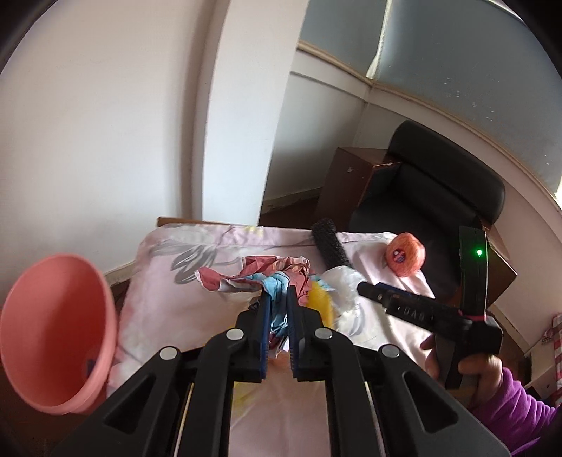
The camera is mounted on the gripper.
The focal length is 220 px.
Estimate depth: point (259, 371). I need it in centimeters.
6.7

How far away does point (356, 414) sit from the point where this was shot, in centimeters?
4.1

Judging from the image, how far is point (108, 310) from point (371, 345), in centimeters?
32.5

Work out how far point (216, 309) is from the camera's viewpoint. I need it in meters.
0.250

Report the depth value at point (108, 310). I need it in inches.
6.5

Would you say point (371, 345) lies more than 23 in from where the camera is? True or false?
false

